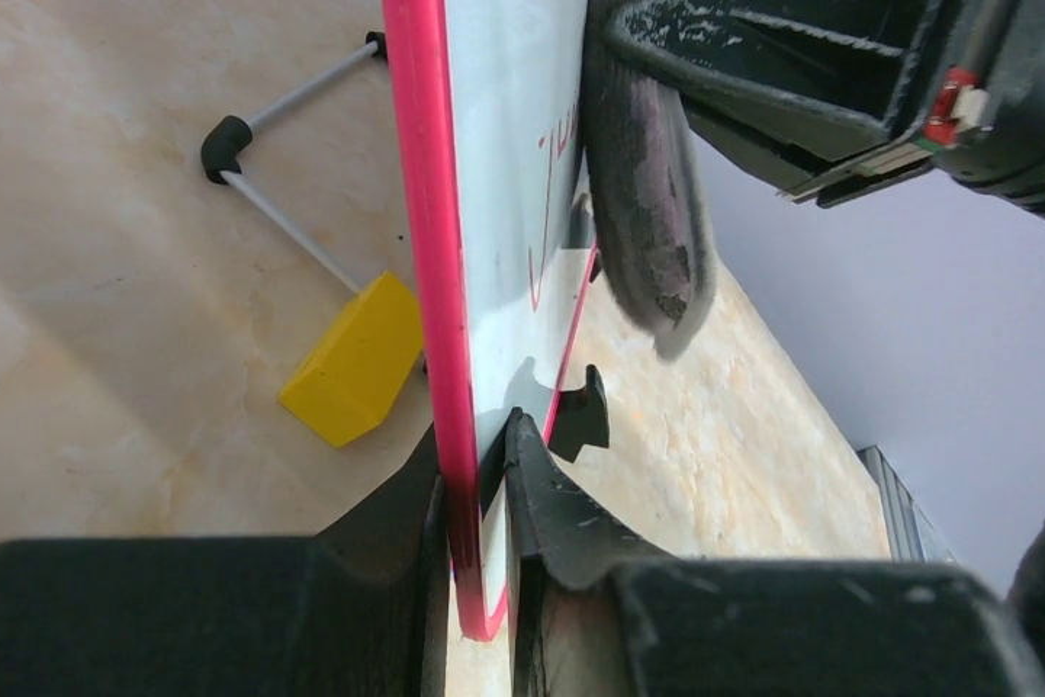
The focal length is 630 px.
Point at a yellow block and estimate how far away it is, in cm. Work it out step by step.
Position in the image: (343, 388)
Edge pixels: (327, 333), (400, 388)
Span in the image = √((400 − 327)² + (388 − 333)²) = 91 px
Actual span ≈ 2.8 cm
Depth = focal length × actual span ÷ span in the image = 630 × 2.8 ÷ 91 = 19.4 cm
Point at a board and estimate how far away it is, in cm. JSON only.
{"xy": [484, 54], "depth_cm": 8.5}
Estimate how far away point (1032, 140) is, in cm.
18.4
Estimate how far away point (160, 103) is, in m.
0.201
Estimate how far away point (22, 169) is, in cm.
16.0
